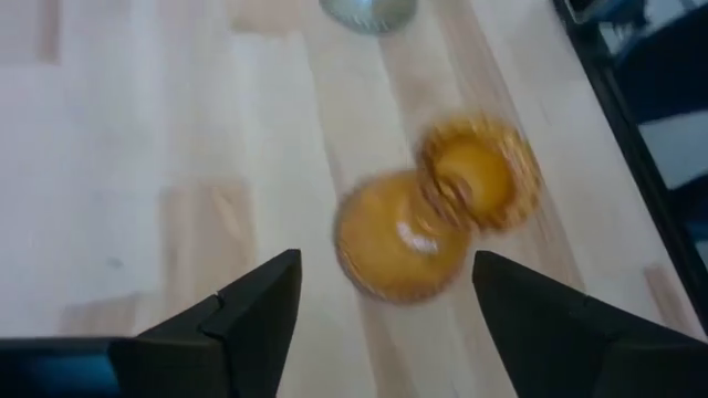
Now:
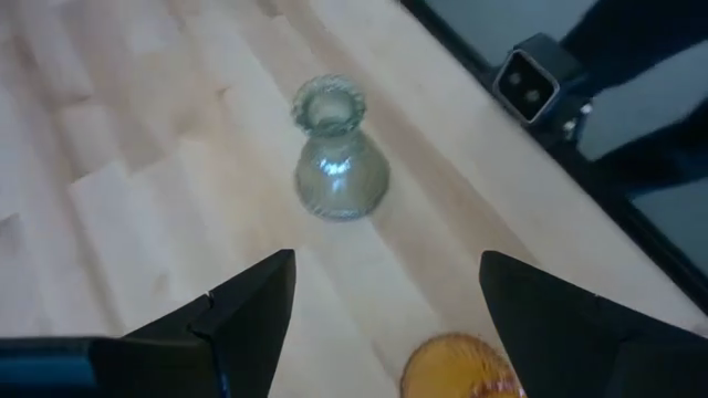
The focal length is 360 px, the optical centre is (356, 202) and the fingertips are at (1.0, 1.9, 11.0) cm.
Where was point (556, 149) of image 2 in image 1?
[593, 65]
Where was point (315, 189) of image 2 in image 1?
out of view
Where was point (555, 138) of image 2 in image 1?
[596, 52]
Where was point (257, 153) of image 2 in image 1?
out of view
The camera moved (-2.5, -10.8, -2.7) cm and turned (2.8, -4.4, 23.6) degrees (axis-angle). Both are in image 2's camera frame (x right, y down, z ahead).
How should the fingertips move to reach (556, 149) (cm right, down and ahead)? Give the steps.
Match in image 1: (593, 65)
Lens distortion: small
Corrected for the turn = (593, 65) rotated by (-2.8, 4.4, -23.6) degrees = (553, -12)
Parallax in y = -12 - 149 = -161 px
Pixels from centre = -12 - 202 = -214 px
Depth = (focal length * move down - pixels from centre * move ahead) / parallax = (360 * (-10.8) - (-214) * (-2.7)) / (-161) = (-3888 - 577.8) / (-161) = -4465.8 / (-161) = 27.7 cm
Right of the camera: about 15.5 cm
Down from the camera: about -4.1 cm
Offset = (right, down, depth) - fingertips = (15.5, -4.1, 27.7) - (1.0, 1.9, 11.0) = (14.5, -6.0, 16.7) cm
Between the fingers? no
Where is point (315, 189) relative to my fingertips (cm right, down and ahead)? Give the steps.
Match in image 1: out of view, so can't triangulate
Depth: about 26.5 cm
Right of the camera = (x - centre x) * depth / focal length = (315 - 356) * 26.5 / 360 = -3.0 cm
Down from the camera = (y - centre y) * depth / focal length = (189 - 202) * 26.5 / 360 = -1.0 cm
Offset = (right, down, depth) - fingertips = (-3.0, -1.0, 26.5) - (1.0, 1.9, 11.0) = (-4.0, -2.9, 15.5) cm
Between the fingers? no
